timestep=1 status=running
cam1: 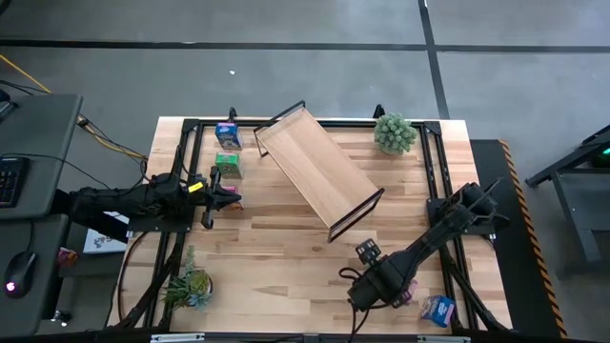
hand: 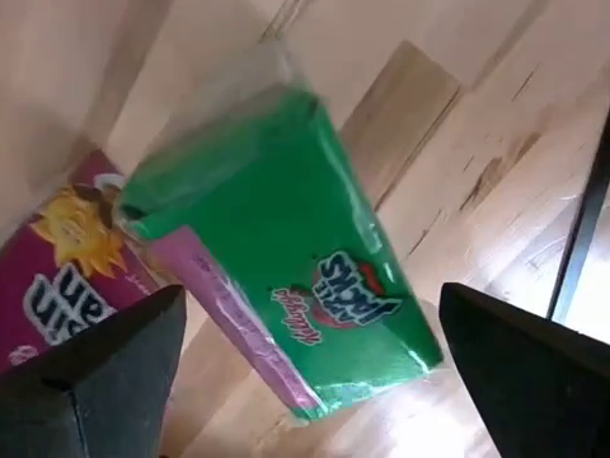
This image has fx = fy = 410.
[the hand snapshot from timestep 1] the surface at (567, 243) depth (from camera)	243 millimeters
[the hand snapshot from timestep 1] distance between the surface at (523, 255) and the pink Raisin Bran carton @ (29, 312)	241 millimeters
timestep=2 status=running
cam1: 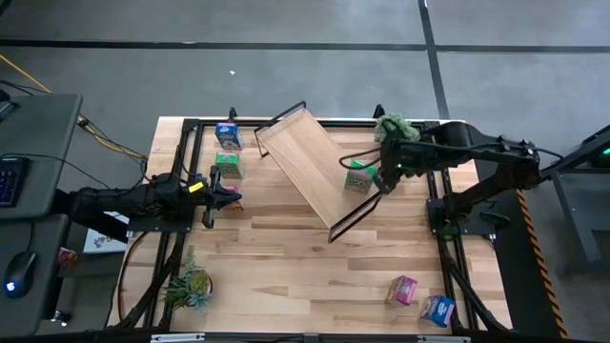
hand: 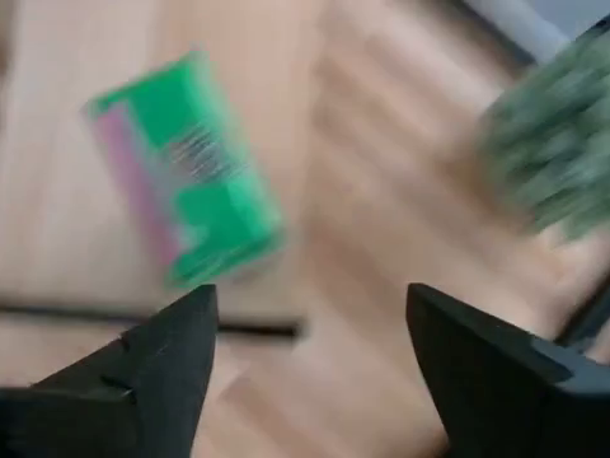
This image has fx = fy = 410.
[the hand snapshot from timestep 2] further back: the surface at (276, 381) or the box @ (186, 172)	the surface at (276, 381)
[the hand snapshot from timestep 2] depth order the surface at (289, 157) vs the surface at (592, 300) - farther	the surface at (592, 300)
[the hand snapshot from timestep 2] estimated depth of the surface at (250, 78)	259 millimeters
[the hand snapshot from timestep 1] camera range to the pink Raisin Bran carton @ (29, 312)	105 millimeters
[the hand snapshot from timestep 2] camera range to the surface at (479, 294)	406 millimeters
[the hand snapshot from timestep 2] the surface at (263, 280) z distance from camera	249 millimeters
